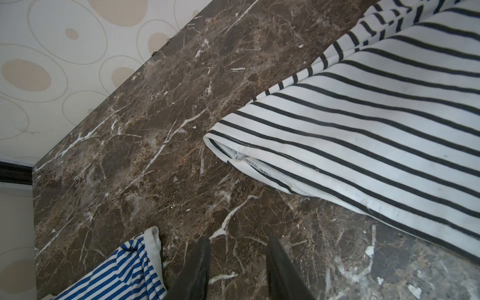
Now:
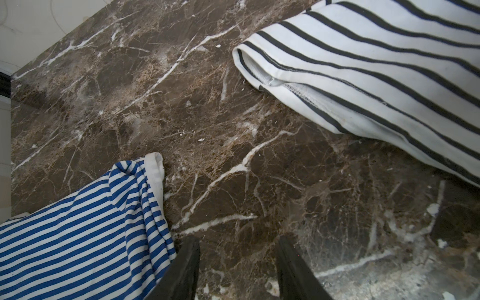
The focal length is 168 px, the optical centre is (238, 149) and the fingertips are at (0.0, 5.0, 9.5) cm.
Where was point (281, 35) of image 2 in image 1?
[238, 120]
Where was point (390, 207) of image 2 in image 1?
[338, 253]
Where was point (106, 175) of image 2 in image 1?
[114, 254]
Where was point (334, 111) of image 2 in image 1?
[283, 179]
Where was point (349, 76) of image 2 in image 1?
[289, 150]
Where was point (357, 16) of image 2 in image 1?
[289, 101]
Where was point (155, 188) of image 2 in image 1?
[154, 261]
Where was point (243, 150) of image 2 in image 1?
[221, 216]
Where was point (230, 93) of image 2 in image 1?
[207, 167]
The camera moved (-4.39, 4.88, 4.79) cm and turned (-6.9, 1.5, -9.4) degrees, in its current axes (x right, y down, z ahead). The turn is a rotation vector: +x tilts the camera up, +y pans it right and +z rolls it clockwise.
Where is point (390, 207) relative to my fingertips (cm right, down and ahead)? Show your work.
In image 1: (338, 253)
Lens distortion: small
Without the rotation = (338, 253) rotated by (6.9, -1.5, 9.4) degrees = (311, 239)
Disparity in x = 311 − 390 = -79 px
Pixels from centre = 311 − 238 = 73 px
Depth = (focal length × move right − pixels from centre × move ahead) / disparity = (168 × (-4.39) − 73 × 4.79) / (-79) = (-737.52 − 349.67) / (-79) = -1087.19 / (-79) = 13.8 cm
Right of the camera ≈ 12.6 cm
Down from the camera ≈ 4.5 cm
Offset = (right, down, depth) − fingertips = (12.6, 4.5, 13.8) − (0.0, 5.0, 9.5) = (12.6, -0.5, 4.3) cm
Would closing now pinch that exact spot? no
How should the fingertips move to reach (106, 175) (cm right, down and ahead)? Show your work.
In image 1: (114, 254)
Lens distortion: small, but non-square pixels can throw off triangulation
Estimated depth ≈ 18.4 cm
Right of the camera ≈ -14.4 cm
Down from the camera ≈ 2.7 cm
Offset = (right, down, depth) − fingertips = (-14.4, 2.7, 18.4) − (0.0, 5.0, 9.5) = (-14.4, -2.3, 8.9) cm
Would closing now pinch that exact spot? no
